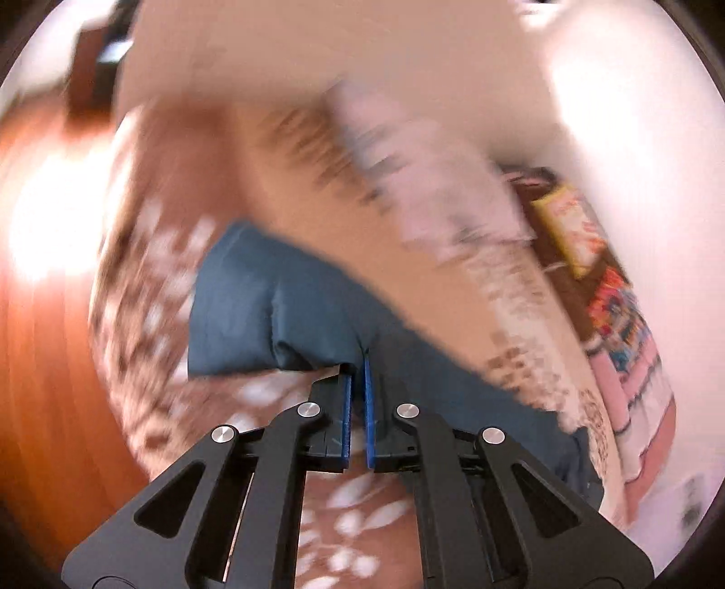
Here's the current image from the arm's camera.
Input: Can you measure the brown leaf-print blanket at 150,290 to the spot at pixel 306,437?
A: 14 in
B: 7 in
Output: B
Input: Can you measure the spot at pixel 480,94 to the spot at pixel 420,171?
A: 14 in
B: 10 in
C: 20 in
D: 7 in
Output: C
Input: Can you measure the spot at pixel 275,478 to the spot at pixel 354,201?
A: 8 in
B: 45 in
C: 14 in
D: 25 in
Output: C
